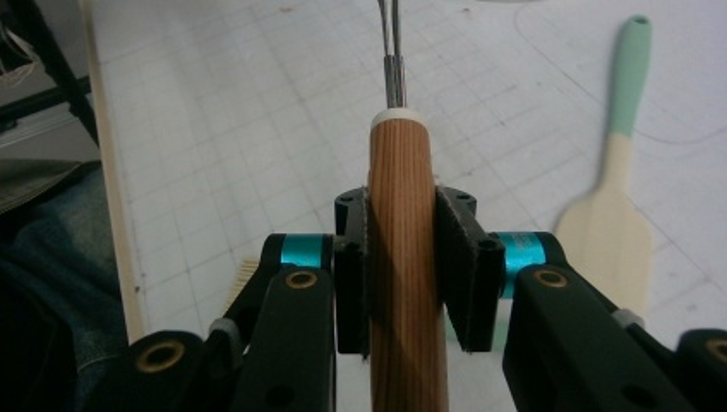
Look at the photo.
> I'd like to know which is nearer the camera: pixel (x=609, y=96) or pixel (x=539, y=215).
Pixel (x=539, y=215)
> I'd like to know the distance between pixel (x=566, y=76) and pixel (x=539, y=148). I need it in inches.
2.4 inches
> How long would a straight line from pixel (x=55, y=145) to pixel (x=609, y=96) be? I need it in inches.
56.2 inches
> Need depth of pixel (x=55, y=145) from the camera. I need it in inches.
44.6 inches
> Depth reading at pixel (x=679, y=139)? I need it in inches.
7.7 inches
> i need the depth for pixel (x=566, y=76)
I need it in inches.
8.9 inches
